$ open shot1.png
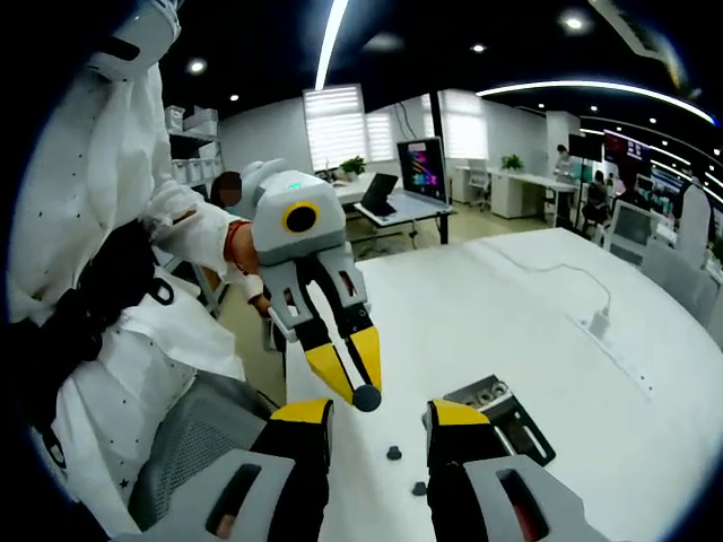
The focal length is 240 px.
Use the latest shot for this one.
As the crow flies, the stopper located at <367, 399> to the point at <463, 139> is 5016 millimetres.
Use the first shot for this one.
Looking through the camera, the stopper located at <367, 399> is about 140 millimetres away.
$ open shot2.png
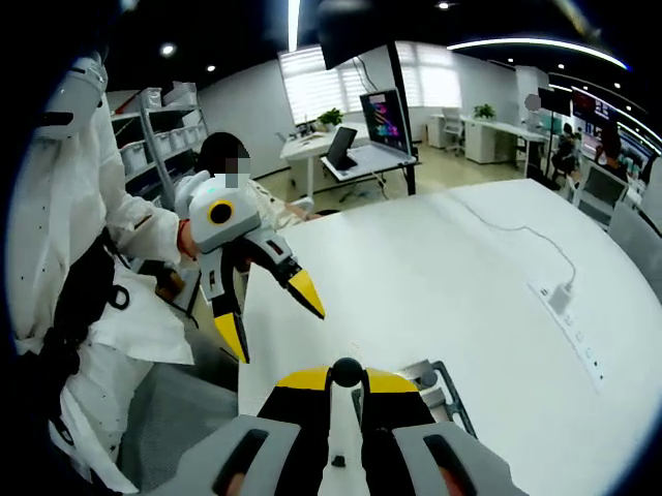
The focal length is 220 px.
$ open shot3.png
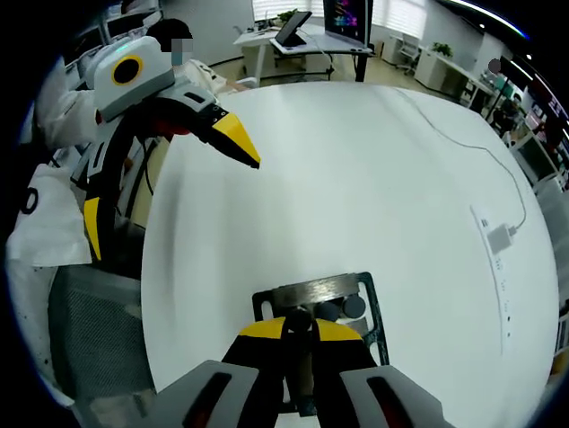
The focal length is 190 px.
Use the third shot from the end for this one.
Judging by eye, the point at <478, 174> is 3408 millimetres from the camera.
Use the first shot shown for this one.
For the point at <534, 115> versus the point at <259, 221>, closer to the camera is the point at <259, 221>.
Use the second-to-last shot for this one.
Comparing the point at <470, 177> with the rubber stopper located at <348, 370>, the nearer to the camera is the rubber stopper located at <348, 370>.
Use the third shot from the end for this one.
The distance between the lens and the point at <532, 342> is 359 millimetres.
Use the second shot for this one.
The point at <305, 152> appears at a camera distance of 1761 millimetres.
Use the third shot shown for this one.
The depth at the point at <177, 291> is 208 millimetres.
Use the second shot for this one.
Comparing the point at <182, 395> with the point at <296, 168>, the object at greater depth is the point at <296, 168>.
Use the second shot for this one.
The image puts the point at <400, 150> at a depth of 649 millimetres.
